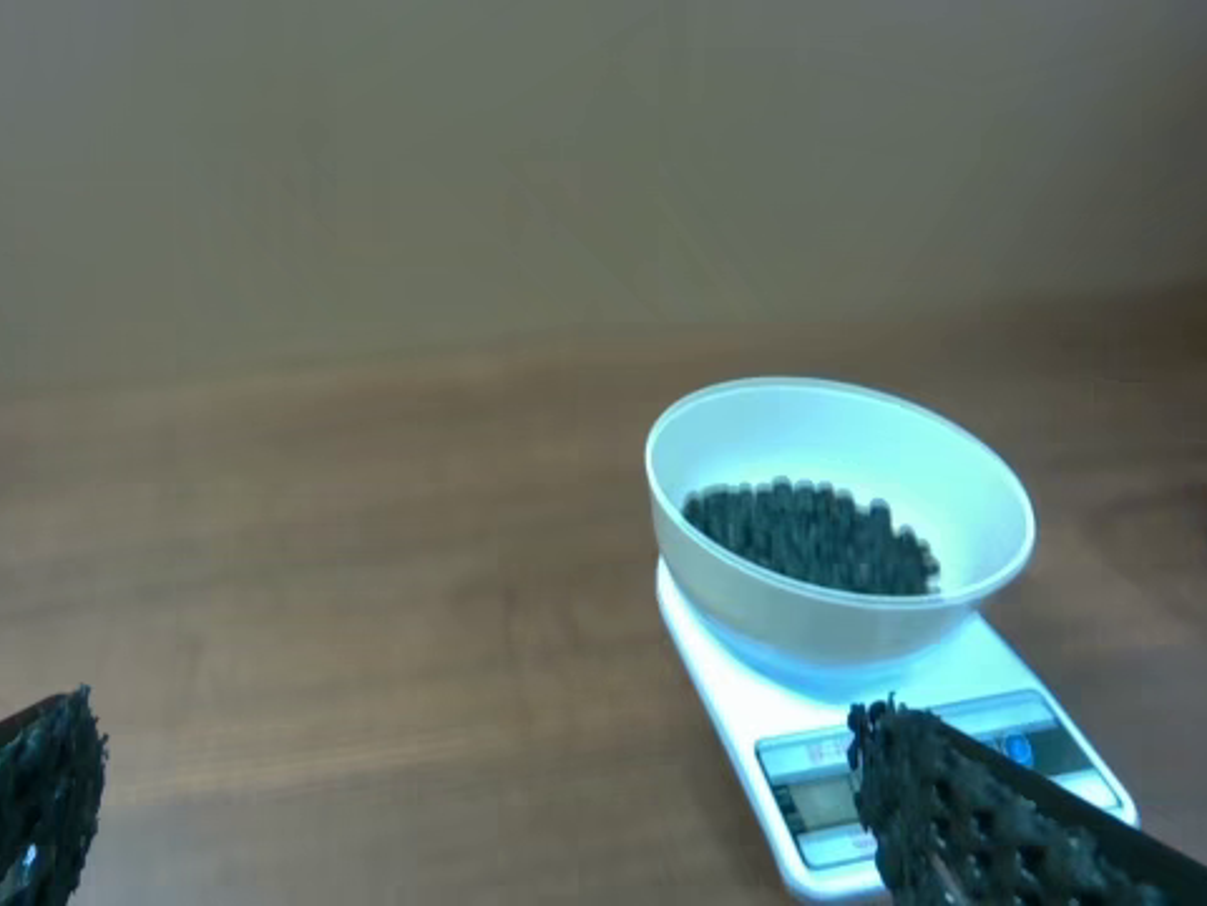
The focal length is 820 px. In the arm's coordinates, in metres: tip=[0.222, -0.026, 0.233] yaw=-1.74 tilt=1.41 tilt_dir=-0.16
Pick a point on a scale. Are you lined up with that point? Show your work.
Scale: at (810, 766)
Spot straight below the gripper: below the image
Offset right in the image ≈ 0.125 m
Offset up in the image ≈ 0.146 m
Image right, in the arm's axes = (cos(yaw), sin(yaw)) = (cos(-1.74), sin(-1.74)) = (-0.168, -0.986)
Image up, in the arm's axes = (-sin(yaw), cos(yaw)) = (0.986, -0.168)
Move = offset right * image right + offset up * image up = 0.125 * (-0.168, -0.986) + 0.146 * (0.986, -0.168) = (0.123, -0.148) m
New position = tip + move = (0.222, -0.026) + (0.123, -0.148) = (0.345, -0.174) m
Length of the move = sqrt(0.123^2 + (-0.148)^2) = 0.192 m
Lined up (within 0.02 m)? 0.192 >= 0.02, so no
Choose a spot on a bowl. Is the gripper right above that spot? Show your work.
Bowl: at (838, 514)
Spot straight below the gripper: below the image
Offset right in the image ≈ 0.172 m
Offset up in the image ≈ 0.273 m
Image right, in the arm's axes = (cos(yaw), sin(yaw)) = (cos(-1.74), sin(-1.74)) = (-0.168, -0.986)
Image up, in the arm's axes = (-sin(yaw), cos(yaw)) = (0.986, -0.168)
Move = offset right * image right + offset up * image up = 0.172 * (-0.168, -0.986) + 0.273 * (0.986, -0.168) = (0.240, -0.215) m
New position = tip + move = (0.222, -0.026) + (0.240, -0.215) = (0.462, -0.241) m
Length of the move = sqrt(0.240^2 + (-0.215)^2) = 0.322 m
Lined up (within 0.02 m)? 0.322 >= 0.02, so no
